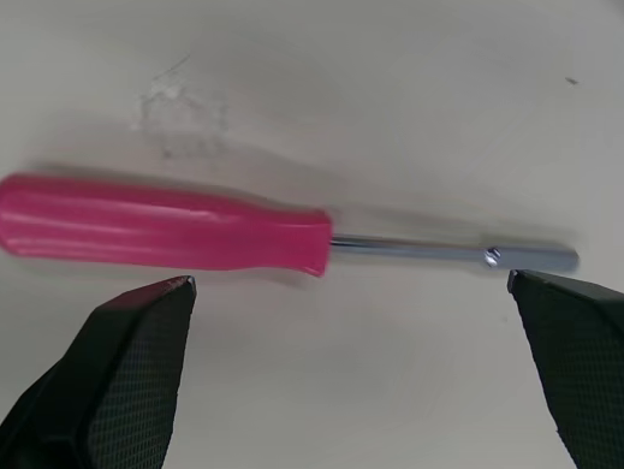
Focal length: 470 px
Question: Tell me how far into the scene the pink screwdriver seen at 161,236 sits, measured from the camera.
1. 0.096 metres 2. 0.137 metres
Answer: 2. 0.137 metres

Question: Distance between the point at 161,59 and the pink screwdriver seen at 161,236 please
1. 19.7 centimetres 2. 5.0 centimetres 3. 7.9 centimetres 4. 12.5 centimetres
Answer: 2. 5.0 centimetres

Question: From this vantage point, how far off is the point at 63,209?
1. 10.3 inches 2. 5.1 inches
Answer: 2. 5.1 inches

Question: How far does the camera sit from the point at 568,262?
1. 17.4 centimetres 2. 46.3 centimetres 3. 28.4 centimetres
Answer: 1. 17.4 centimetres

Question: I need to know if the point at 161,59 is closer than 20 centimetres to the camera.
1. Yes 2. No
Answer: 1. Yes

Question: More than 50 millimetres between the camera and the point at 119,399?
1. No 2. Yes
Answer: 2. Yes

